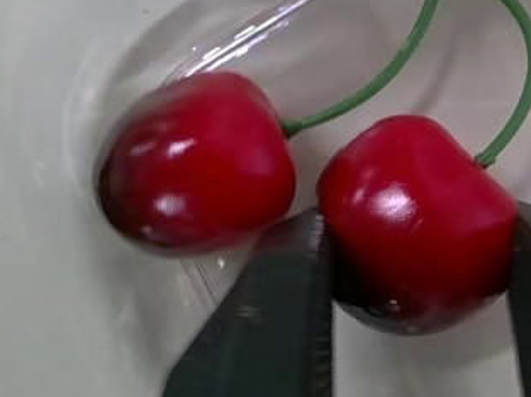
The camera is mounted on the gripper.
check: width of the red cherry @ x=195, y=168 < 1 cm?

no

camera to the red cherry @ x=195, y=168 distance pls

It's 0.094 m away.

